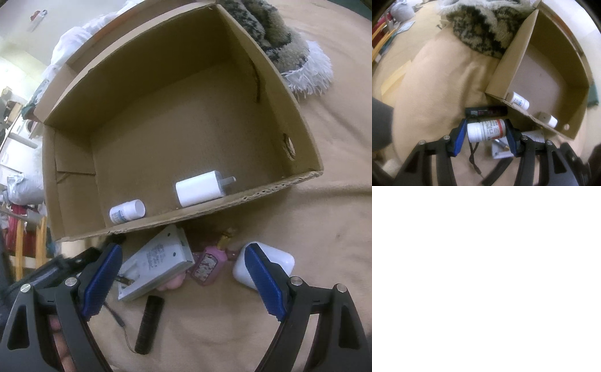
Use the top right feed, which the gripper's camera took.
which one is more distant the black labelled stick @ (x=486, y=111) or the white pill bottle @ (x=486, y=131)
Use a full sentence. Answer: Looking at the black labelled stick @ (x=486, y=111) and the white pill bottle @ (x=486, y=131), the one further back is the black labelled stick.
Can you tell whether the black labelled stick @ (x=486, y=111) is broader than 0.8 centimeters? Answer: Yes.
